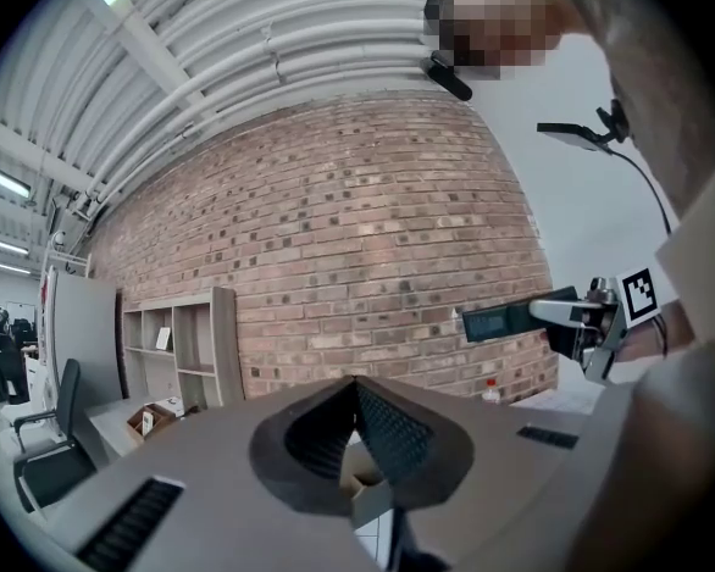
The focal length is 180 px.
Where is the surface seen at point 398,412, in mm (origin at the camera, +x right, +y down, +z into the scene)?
(18, 56, 71)

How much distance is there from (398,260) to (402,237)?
9.5 cm

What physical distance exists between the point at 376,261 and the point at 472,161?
720mm

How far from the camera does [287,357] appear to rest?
2.154ft

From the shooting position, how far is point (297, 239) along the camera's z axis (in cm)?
72.1

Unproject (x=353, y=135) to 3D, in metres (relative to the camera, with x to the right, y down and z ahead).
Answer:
(-0.017, -0.771, 0.789)

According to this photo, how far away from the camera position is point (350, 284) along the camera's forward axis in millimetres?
678

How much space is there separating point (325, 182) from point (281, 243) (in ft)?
1.107

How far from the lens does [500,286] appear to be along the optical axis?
632 millimetres

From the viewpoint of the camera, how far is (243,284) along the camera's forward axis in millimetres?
713

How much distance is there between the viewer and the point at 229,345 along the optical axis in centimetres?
62.7

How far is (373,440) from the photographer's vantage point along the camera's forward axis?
0.082 meters

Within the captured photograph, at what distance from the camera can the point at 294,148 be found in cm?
80.7

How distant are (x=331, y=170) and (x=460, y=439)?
937 mm

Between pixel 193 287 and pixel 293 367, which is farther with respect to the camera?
pixel 193 287

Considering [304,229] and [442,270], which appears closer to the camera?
[442,270]

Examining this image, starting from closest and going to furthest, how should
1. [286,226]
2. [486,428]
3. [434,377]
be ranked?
[486,428] → [434,377] → [286,226]

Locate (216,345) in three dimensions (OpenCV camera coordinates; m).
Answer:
(-0.514, 0.221, 0.556)

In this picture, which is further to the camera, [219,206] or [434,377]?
[219,206]

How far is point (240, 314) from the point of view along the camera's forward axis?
27.39 inches

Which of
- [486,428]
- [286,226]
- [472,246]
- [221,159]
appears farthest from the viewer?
[221,159]

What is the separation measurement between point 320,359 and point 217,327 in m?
0.407

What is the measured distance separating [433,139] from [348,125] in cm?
45.8
